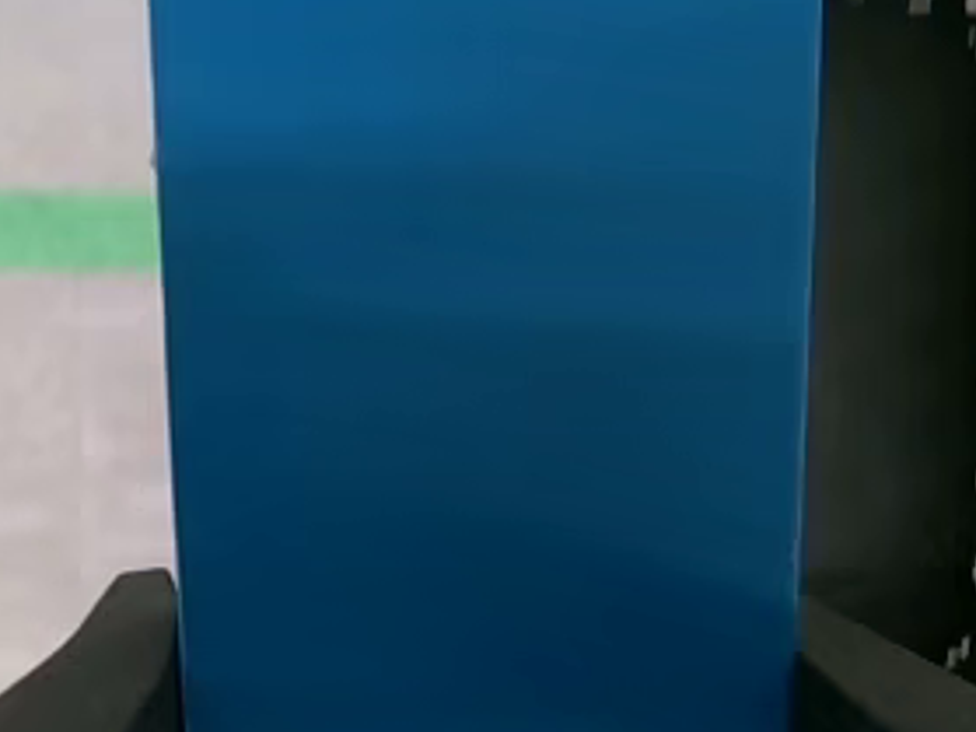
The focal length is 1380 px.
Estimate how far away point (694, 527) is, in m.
0.09
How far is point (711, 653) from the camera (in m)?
0.09
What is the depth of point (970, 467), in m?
0.37
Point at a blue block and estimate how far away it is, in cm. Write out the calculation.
Position in the image: (488, 127)
Opposite edges: (175, 491), (797, 476)
Size in the image = √((797 - 175)² + (491 - 476)²) = 622 px
True size ≈ 3.9 cm
Depth = focal length × true size / size in the image = 1380 × 3.9 / 622 = 8.7 cm
